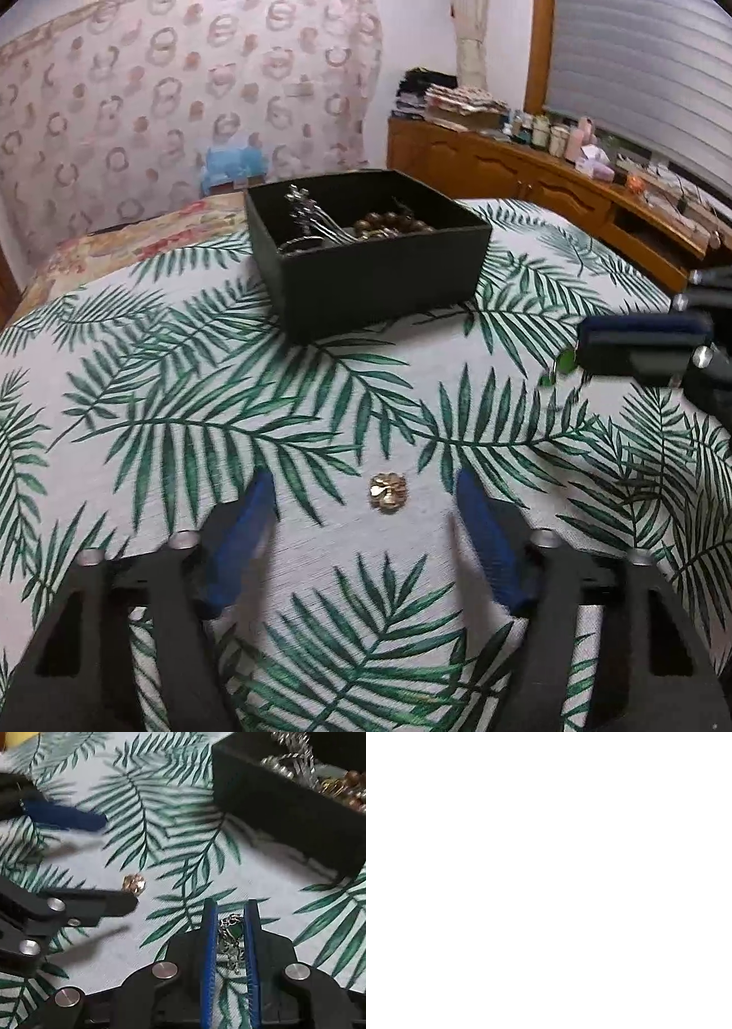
Operator: How far is the black open box seen at 282,809 from where the picture was taken? Use m. Round it. Tell me briefly.
Robot: Close to 0.20 m.
Operator: How far is point 286,957 from where the picture was taken? Use m. Round it. Tell me briefly.
Robot: Close to 0.09 m.
Operator: How far is point 275,754 from where the picture was taken? Use m. Round it. Tell me briefly.
Robot: Close to 0.27 m.
Operator: How far is point 157,840 from where the picture was taken? Use m. Round it. Tell me briefly.
Robot: Close to 0.23 m.
Operator: How far is point 268,808 from where the picture was taken? Use m. Round it. Tell me briefly.
Robot: Close to 0.21 m.
Operator: How far is point 130,917 from where the picture was taken? Use m. Round it. Tell me briefly.
Robot: Close to 0.20 m.
Operator: Depth estimate for point 159,921, please. Use m. Round it. Tell me briefly.
Robot: Close to 0.19 m.
Operator: So how far away from us is point 226,898 in this picture? Use m. Round it. Tell me briefly.
Robot: Looks like 0.20 m.
